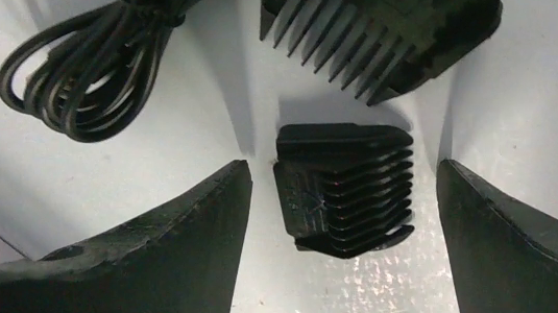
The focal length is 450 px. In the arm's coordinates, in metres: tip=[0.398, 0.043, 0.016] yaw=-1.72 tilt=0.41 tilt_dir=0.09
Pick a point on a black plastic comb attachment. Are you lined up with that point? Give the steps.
Black plastic comb attachment: pixel (342, 168)
Where the gripper would land: (343, 167)
Gap right in the picture: about 0.001 m
Gap up in the picture: about 0.007 m
Picture right, in the arm's axes = (cos(yaw), sin(yaw)) = (cos(-1.72), sin(-1.72)) = (-0.149, -0.989)
Picture up, in the arm's axes = (-sin(yaw), cos(yaw)) = (0.989, -0.149)
Move = gap right * picture right + gap up * picture up = 0.001 * (-0.149, -0.989) + 0.007 * (0.989, -0.149) = (0.007, -0.002) m
Target = tip + move = (0.398, 0.043) + (0.007, -0.002) = (0.405, 0.041) m
Length of the move = sqrt(0.007^2 + (-0.002)^2) = 0.007 m
Lined up (within 0.02 m)? 0.007 < 0.02, so yes
